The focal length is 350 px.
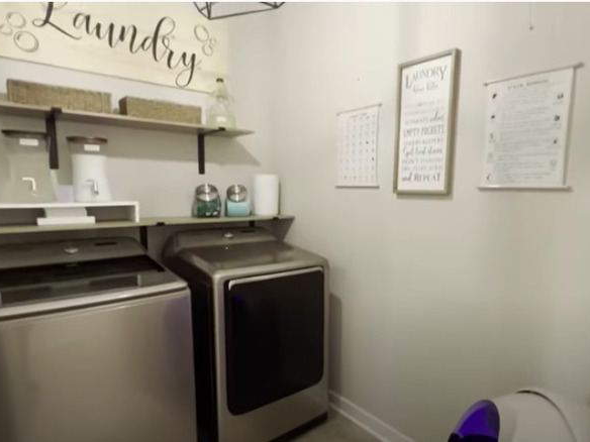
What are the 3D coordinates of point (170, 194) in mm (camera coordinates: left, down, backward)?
(722, -154, -1991)

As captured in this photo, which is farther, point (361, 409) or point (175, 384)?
point (361, 409)

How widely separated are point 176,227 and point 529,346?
5.71 feet

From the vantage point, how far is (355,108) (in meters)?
1.77

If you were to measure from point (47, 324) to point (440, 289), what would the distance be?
1.48 m

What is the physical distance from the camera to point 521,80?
47.3 inches

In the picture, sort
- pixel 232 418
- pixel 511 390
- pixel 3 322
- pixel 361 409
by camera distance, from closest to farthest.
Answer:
pixel 3 322 < pixel 511 390 < pixel 232 418 < pixel 361 409

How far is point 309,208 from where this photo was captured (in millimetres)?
2106

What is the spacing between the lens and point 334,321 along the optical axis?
6.60 ft

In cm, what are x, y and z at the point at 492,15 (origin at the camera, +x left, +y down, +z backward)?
(-71, -74, -128)

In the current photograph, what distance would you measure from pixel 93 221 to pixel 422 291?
150 centimetres

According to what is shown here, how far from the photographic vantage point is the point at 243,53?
85.5 inches

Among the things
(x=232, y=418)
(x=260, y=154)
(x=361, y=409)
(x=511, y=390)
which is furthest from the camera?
(x=260, y=154)

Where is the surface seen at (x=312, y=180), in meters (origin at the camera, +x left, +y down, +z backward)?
(-0.10, -0.24, -2.06)

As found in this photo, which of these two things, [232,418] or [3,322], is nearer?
[3,322]

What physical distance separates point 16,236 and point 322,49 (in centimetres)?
180

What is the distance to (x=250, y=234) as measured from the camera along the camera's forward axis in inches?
82.3

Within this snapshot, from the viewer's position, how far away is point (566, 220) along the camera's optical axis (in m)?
1.14

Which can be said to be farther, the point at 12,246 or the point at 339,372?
the point at 339,372

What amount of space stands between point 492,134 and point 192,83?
1.56m

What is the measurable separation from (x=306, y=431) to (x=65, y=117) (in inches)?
78.2

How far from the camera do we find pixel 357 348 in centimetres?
190

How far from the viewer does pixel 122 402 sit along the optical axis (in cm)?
126
